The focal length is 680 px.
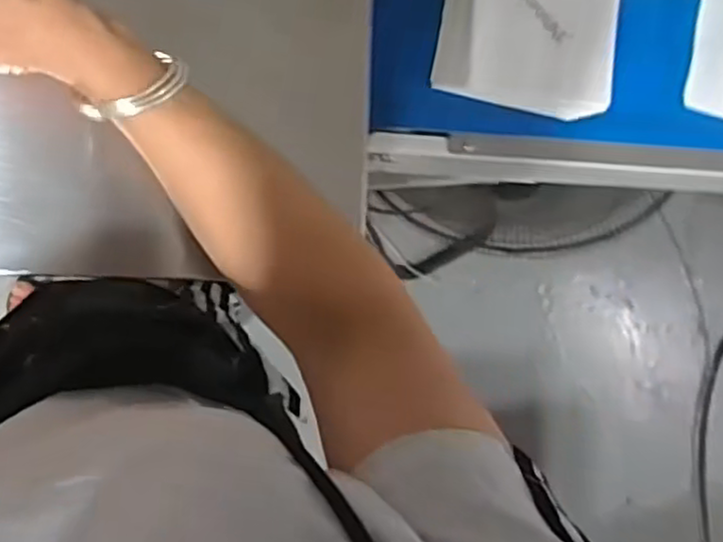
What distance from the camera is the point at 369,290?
1.147 feet

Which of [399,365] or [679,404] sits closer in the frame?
[399,365]

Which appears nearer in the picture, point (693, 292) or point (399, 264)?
point (399, 264)

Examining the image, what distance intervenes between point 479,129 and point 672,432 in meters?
1.396

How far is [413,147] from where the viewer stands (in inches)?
21.32

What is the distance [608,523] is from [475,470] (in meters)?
1.588

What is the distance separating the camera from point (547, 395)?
1680 millimetres

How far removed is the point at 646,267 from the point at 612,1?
3.847ft

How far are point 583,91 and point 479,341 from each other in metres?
1.163

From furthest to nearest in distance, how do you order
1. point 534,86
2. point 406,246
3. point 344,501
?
point 406,246
point 534,86
point 344,501

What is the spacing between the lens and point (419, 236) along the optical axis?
4.746 ft

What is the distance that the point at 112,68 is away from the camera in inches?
13.17

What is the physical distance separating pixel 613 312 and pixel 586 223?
28.6 centimetres

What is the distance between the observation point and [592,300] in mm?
1640

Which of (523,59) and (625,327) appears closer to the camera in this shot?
(523,59)

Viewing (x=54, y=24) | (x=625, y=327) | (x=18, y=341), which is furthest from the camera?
(x=625, y=327)

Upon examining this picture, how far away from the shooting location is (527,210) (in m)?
1.470

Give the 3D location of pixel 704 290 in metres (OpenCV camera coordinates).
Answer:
(0.733, 0.023, 1.745)

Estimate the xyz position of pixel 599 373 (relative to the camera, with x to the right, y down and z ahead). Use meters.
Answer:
(0.494, 0.206, 1.687)

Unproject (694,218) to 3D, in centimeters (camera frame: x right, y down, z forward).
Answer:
(70.4, -13.4, 169.7)

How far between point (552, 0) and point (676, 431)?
142.9 cm

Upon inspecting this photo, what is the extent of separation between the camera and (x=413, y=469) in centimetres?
28.0

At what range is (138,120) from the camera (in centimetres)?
34.0
